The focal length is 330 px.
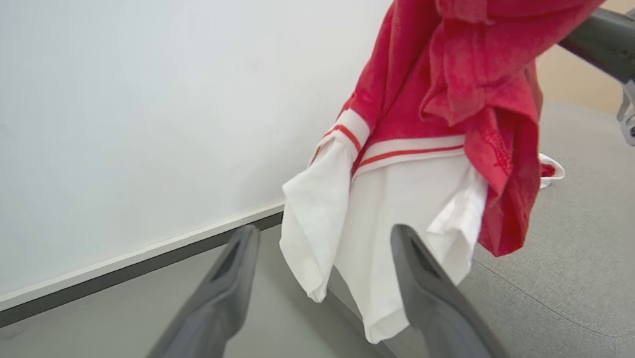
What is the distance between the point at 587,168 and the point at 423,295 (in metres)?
0.679

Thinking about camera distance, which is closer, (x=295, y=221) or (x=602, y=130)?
(x=295, y=221)

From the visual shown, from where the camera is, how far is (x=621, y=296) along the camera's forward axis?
35.9 centimetres

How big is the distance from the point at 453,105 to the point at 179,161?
629 mm

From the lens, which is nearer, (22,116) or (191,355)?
(191,355)

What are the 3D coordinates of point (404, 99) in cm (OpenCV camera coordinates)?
(4.6, -4.2, 17.8)

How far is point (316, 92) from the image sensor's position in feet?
2.724

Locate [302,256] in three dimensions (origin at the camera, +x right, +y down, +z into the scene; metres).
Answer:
(-0.010, 0.050, 0.207)

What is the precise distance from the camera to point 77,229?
1.969 feet

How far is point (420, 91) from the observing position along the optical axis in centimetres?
17.2

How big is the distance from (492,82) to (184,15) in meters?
0.581

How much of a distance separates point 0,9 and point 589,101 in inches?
70.94

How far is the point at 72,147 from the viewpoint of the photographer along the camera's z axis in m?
0.547

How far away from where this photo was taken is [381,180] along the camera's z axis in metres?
0.196

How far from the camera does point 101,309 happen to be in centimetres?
63.6

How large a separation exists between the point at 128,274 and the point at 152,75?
43.0 cm

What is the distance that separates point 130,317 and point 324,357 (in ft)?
1.303

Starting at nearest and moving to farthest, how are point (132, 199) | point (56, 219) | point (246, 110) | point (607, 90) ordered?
point (56, 219), point (132, 199), point (246, 110), point (607, 90)

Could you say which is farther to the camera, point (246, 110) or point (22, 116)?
point (246, 110)

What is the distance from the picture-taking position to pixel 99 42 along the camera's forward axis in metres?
0.516

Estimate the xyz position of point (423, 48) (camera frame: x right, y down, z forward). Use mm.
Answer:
(52, -63, 166)

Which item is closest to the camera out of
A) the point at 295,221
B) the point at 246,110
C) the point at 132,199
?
the point at 295,221

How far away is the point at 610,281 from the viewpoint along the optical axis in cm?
37.0
